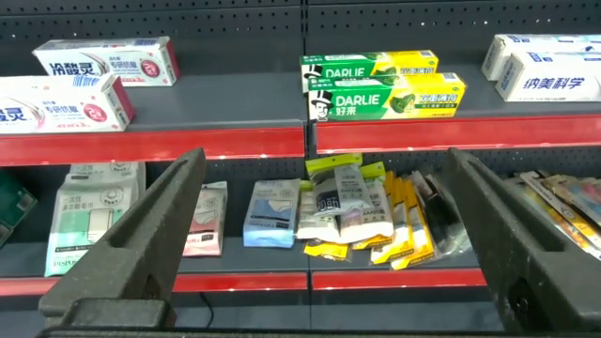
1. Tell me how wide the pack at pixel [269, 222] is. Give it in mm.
About 119 millimeters
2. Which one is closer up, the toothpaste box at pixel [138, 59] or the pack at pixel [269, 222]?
The toothpaste box
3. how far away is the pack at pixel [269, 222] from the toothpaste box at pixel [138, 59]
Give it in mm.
About 441 millimeters
